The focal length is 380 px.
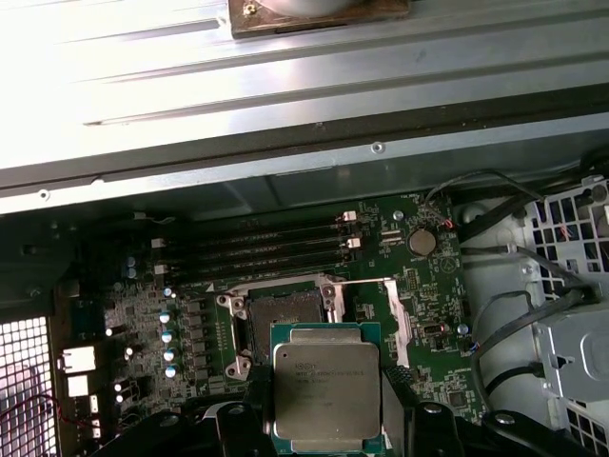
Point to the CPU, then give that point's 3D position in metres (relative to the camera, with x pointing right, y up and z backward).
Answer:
(325, 386), at (0.008, -0.061, -0.149)

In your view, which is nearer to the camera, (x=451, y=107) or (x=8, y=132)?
(x=451, y=107)

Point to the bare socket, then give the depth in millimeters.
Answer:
(284, 307), 292 millimeters

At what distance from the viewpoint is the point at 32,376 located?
24.4cm

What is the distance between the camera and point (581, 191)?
0.242 metres

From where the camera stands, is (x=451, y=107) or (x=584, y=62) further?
(x=584, y=62)

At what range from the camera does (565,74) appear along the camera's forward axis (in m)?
0.308

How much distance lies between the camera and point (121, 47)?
0.321 metres

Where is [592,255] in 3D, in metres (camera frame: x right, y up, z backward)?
(0.186, -0.014, -0.240)

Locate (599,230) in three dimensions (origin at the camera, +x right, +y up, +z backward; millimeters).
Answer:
(184, 2, -232)

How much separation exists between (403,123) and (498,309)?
8.59 inches

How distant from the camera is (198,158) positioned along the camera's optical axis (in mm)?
152

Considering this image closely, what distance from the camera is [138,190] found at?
15.2cm

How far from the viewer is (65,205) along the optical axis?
15.4 cm

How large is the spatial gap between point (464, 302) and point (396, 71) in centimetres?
19.6

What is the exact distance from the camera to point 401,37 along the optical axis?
1.038 ft

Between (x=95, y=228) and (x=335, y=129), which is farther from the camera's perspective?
(x=95, y=228)

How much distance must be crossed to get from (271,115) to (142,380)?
0.236 meters

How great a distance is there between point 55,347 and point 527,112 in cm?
31.7
